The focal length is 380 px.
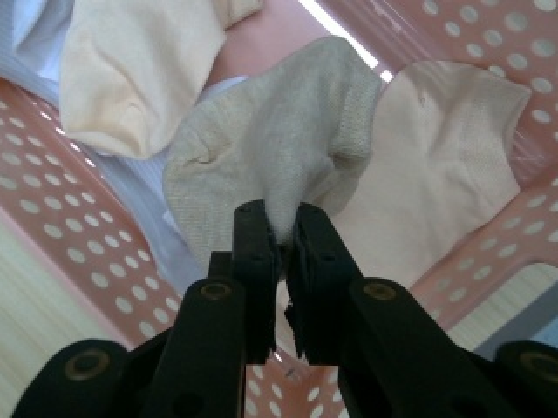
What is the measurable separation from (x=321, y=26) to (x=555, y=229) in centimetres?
15.2

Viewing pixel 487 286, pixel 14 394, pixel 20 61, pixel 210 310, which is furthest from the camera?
pixel 14 394

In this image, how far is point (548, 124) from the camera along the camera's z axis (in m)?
0.195

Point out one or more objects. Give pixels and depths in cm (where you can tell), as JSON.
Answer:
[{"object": "beige sock", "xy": [276, 147]}, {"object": "cream sock", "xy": [138, 72], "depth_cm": 18.3}, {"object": "pale pink sock", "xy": [440, 166], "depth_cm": 21.4}]

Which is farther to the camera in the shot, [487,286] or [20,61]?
[20,61]

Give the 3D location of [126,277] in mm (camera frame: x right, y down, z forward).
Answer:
(-74, 33, 177)

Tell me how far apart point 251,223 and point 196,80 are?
12.3 cm

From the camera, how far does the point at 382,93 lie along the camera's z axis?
21.2 cm

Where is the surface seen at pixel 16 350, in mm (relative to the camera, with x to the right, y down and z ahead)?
(-179, 97, 241)

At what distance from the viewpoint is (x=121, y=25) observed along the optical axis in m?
0.181

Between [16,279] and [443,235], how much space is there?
0.880 ft

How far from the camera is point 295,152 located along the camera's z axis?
0.108m

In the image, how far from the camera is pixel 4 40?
0.191 meters

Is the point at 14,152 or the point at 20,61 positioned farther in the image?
the point at 20,61

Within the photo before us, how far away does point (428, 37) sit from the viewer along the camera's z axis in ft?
0.681

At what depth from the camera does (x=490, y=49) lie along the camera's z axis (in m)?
0.184

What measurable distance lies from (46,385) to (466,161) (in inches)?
8.26

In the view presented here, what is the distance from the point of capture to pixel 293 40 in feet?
0.709
